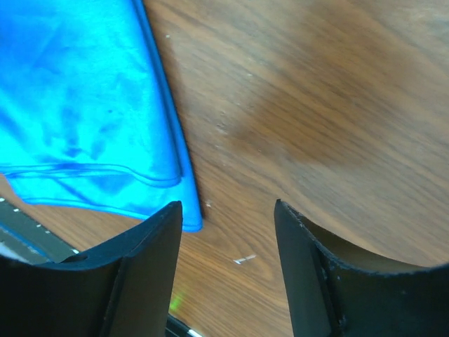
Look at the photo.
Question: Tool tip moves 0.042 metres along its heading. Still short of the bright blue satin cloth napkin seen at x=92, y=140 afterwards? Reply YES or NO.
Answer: YES.

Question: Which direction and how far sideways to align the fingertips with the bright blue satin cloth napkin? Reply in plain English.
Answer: Centering the tool tip on the bright blue satin cloth napkin calls for a sideways translation of 0.112 metres to the left.

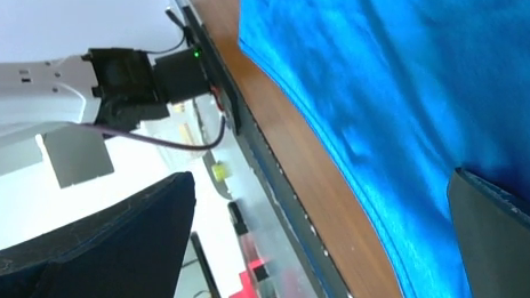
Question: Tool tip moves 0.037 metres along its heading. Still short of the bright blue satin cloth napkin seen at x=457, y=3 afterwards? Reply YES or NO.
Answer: NO.

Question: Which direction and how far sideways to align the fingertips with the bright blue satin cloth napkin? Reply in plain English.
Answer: Centering the tool tip on the bright blue satin cloth napkin calls for a sideways translation of 0.036 metres to the right.

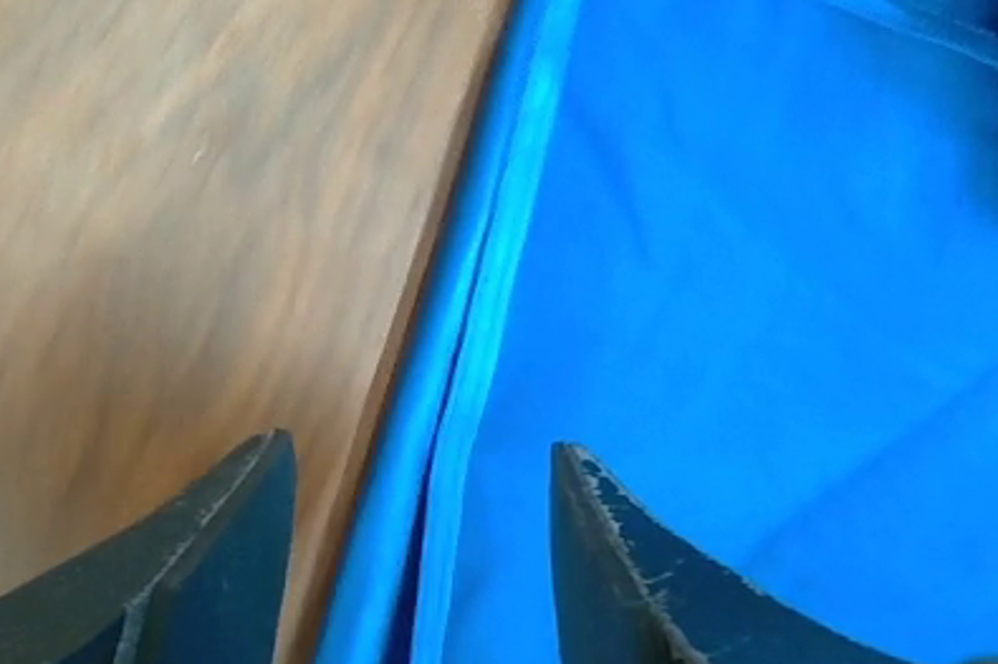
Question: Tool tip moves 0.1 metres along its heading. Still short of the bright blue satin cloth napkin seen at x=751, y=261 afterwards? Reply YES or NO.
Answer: NO.

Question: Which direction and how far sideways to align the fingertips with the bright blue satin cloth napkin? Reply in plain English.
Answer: Centering the tool tip on the bright blue satin cloth napkin calls for a sideways translation of 0.074 metres to the right.

